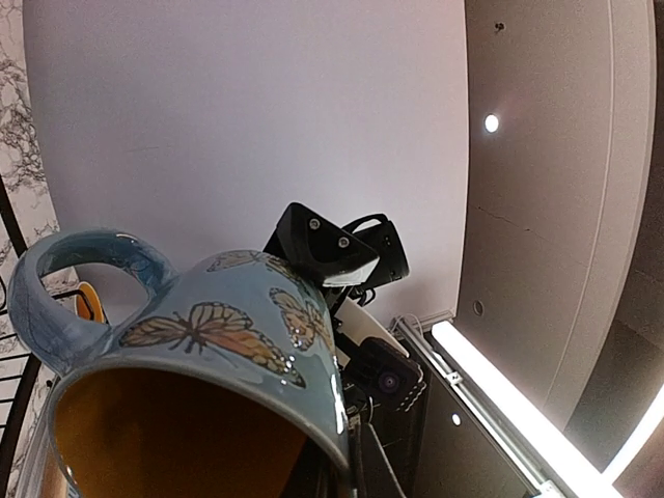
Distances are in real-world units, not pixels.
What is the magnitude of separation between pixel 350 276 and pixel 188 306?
0.365 ft

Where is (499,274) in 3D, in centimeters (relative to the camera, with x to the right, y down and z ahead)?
(110.8, 12.3, 223.6)

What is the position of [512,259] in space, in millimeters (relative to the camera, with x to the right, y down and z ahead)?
(1135, 22, 2102)

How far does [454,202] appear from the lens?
33.80 inches

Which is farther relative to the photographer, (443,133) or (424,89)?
(443,133)

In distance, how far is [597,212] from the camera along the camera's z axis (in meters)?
1.419

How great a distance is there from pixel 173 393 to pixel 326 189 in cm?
64.5

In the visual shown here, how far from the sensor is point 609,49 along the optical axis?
42.92 inches

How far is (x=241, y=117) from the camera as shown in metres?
0.621

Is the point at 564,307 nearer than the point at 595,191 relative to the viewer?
No

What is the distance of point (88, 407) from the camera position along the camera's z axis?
0.272ft

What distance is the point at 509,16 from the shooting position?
1573mm

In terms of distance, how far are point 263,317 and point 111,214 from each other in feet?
2.203

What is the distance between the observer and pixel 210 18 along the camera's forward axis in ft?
1.713

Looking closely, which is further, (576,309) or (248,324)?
(576,309)

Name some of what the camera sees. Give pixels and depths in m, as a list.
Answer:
- mug (208, 341): 0.074 m

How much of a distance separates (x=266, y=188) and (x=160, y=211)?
0.727 feet

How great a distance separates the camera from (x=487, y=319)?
2.437 metres
